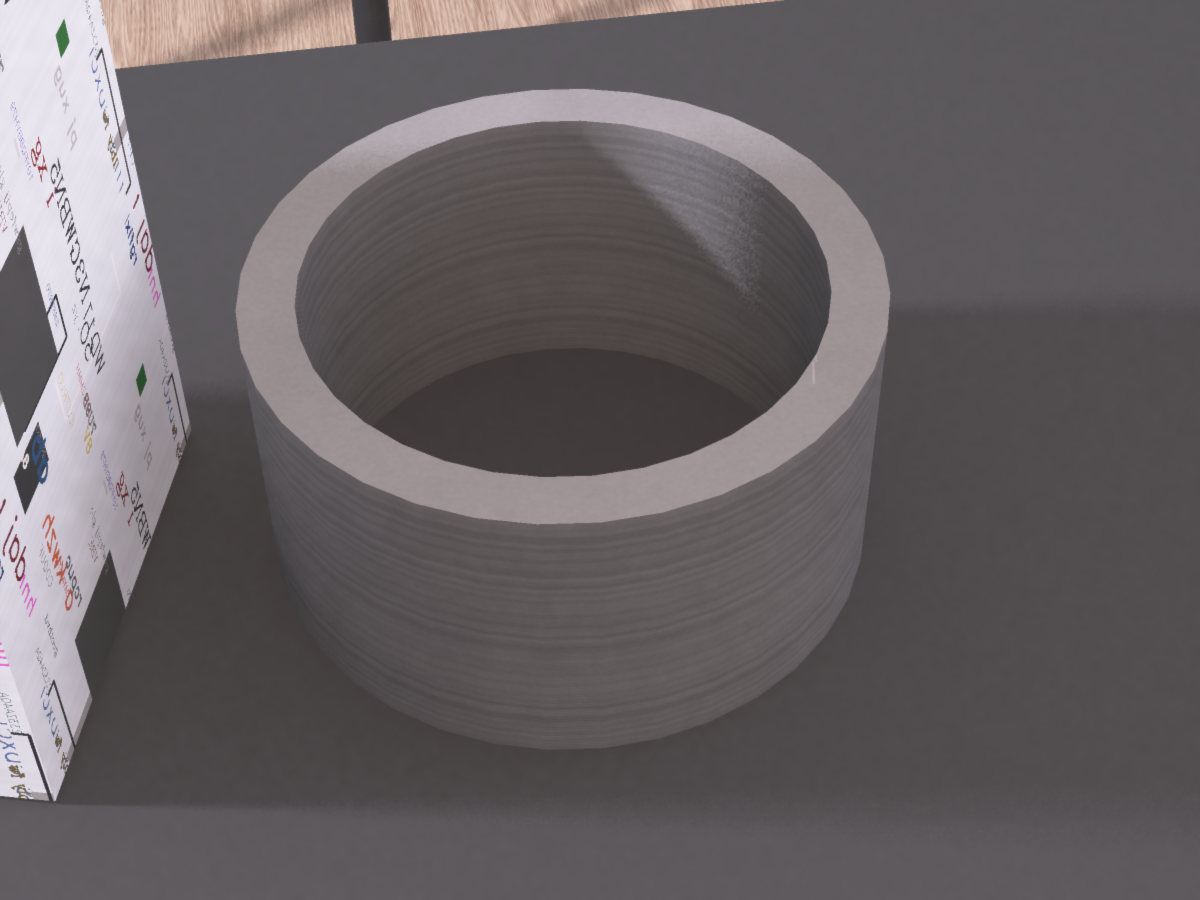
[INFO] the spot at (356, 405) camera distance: 34.0cm
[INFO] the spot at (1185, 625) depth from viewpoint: 31.7cm
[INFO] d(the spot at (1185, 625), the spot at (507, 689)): 10.4cm
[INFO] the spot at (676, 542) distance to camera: 27.4cm
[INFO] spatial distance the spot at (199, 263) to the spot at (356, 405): 5.6cm
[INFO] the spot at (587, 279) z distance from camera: 35.0cm
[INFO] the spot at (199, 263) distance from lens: 37.7cm
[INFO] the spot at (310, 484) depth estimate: 28.4cm
